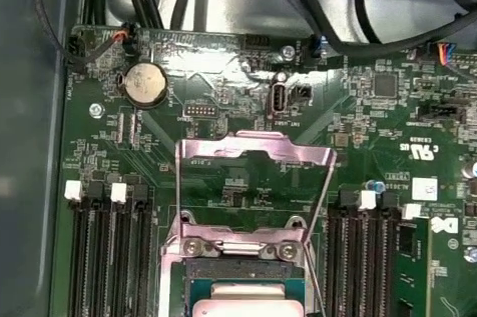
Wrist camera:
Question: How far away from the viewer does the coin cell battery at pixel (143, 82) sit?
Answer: 19.4 centimeters.

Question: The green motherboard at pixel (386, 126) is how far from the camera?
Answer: 20.5 centimeters.

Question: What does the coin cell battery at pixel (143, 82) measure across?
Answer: 2.3 centimeters.

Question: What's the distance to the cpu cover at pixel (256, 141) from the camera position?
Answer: 14.4 centimeters.

